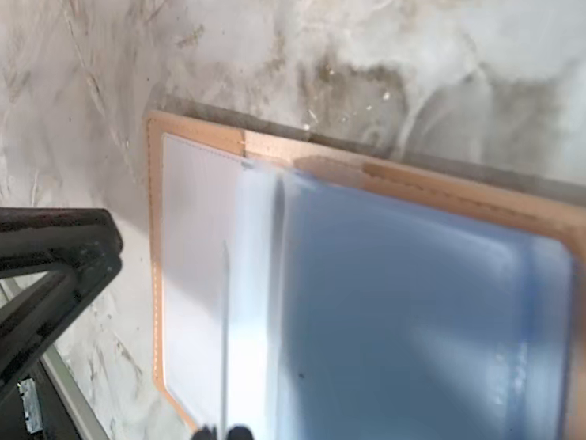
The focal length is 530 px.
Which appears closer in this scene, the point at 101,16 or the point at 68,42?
the point at 101,16

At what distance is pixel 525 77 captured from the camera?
0.307ft

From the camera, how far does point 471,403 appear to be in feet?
0.340

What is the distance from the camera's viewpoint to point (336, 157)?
12.7 centimetres

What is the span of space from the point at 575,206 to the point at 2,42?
1.458 ft

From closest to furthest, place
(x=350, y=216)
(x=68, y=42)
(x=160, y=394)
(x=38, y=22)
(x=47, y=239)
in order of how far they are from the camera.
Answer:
(x=350, y=216), (x=47, y=239), (x=160, y=394), (x=68, y=42), (x=38, y=22)

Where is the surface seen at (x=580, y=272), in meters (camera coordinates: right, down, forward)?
(0.043, 0.007, 0.088)

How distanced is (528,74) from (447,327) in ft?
0.145

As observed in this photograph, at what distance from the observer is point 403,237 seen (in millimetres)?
110

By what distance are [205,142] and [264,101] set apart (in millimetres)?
27

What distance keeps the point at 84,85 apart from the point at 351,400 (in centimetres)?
20.9

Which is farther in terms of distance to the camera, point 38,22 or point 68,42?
point 38,22

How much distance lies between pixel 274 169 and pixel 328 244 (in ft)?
0.087

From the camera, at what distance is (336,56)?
0.125 meters

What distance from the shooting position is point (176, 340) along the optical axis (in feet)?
0.651

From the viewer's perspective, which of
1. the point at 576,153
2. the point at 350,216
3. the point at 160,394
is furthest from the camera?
the point at 160,394

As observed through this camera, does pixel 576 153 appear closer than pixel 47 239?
Yes

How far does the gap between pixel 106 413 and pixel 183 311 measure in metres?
0.136

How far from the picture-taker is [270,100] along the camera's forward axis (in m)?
0.146

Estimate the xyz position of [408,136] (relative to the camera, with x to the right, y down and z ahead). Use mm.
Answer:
(23, -17, 114)

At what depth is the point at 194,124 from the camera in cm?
16.9

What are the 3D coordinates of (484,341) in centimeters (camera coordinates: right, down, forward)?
(3.2, 1.9, 10.0)

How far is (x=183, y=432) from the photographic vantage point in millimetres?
217
